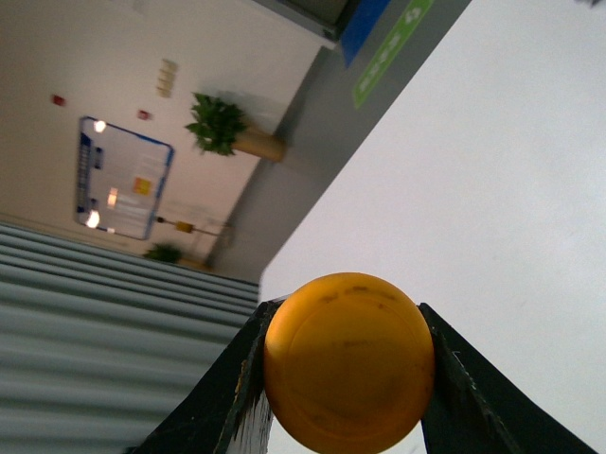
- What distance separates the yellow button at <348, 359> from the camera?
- 0.078 m.
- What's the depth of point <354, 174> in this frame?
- 0.635 m.
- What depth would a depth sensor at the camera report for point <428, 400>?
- 0.079 m.
